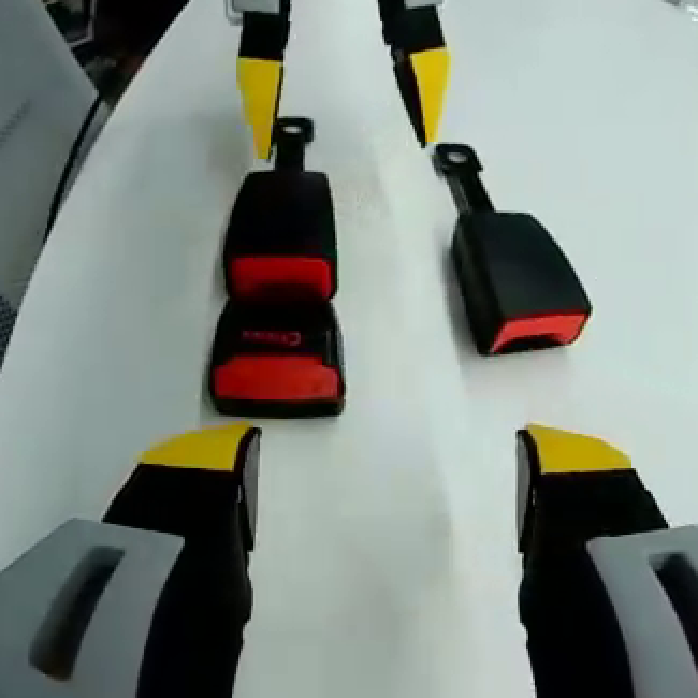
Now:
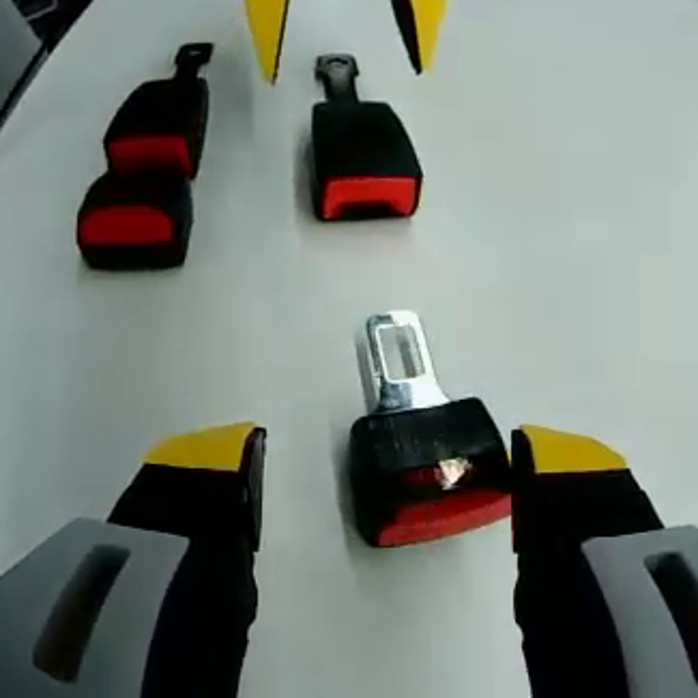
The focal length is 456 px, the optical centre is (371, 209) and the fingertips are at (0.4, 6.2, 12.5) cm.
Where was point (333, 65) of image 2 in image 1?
[454, 156]
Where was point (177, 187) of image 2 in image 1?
[322, 318]
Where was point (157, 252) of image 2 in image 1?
[315, 408]
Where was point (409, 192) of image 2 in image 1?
[574, 325]
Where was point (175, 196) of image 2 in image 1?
[320, 328]
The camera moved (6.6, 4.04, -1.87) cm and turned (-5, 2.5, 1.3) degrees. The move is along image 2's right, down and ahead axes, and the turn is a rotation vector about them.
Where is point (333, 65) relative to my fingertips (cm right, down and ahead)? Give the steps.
Same point in image 1: (454, 156)
Lens distortion: small
Without the rotation = (454, 156) rotated by (5, -2.5, -1.3) degrees = (433, 114)
Disparity in x = 433 - 333 = 100 px
Pixels from centre = 433 - 371 = 62 px
Depth = (focal length · move right - pixels from centre · move ahead) / disparity = (456 · 6.6 - 62 · (-1.87)) / 100 = (3009.6 - (-115.94)) / 100 = 3125.54 / 100 = 31.3 cm
Right of the camera ≈ -2.7 cm
Down from the camera ≈ -10.3 cm
Offset = (right, down, depth) - fingertips = (-2.7, -10.3, 31.3) - (0.4, 6.2, 12.5) = (-3.1, -16.5, 18.8) cm
If I closed now, would that point be between the fingertips? no
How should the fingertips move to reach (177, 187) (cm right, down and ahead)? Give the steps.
Same point in image 1: (322, 318)
Lens distortion: too large to triangulate
Depth ≈ 19.6 cm
Right of the camera ≈ -8.9 cm
Down from the camera ≈ -1.0 cm
Offset = (right, down, depth) - fingertips = (-8.9, -1.0, 19.6) - (0.4, 6.2, 12.5) = (-9.3, -7.2, 7.1) cm
If I closed now, would that point be between the fingertips? no
